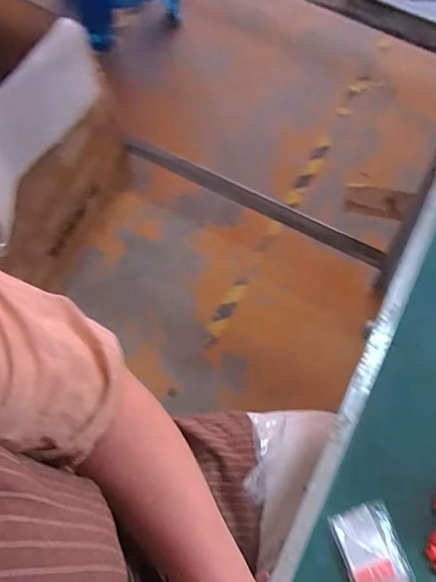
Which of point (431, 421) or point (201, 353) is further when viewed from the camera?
point (201, 353)

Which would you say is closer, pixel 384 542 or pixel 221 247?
pixel 384 542

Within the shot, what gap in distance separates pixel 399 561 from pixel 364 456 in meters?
0.113

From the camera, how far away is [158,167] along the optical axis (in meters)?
1.565

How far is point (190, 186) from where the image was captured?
156.4 centimetres

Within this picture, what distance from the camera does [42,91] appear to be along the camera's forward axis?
107.7 cm

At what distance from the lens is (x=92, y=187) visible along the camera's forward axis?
142.8cm

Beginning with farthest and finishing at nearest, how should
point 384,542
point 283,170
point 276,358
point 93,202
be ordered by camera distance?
point 283,170 → point 93,202 → point 276,358 → point 384,542

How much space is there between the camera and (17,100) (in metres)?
1.026

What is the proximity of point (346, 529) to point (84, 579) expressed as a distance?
0.305 meters

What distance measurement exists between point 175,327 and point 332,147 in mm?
900

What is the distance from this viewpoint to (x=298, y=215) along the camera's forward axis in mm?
1424

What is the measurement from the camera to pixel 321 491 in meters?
0.428

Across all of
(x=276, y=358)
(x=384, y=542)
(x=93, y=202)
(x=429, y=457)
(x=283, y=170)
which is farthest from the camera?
(x=283, y=170)

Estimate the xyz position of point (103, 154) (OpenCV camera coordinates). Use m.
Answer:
(-0.320, -0.376, 1.462)

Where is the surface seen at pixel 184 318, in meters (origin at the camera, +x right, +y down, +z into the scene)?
(-0.096, 0.097, 1.401)

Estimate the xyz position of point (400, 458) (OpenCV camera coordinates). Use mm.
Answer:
(204, 186, 437)

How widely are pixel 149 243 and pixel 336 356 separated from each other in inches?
28.96

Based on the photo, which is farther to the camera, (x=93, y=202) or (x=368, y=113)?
(x=368, y=113)

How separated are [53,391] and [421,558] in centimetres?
39.2

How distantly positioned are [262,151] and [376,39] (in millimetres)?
599

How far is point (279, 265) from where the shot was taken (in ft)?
4.636

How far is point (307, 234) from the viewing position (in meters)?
1.409
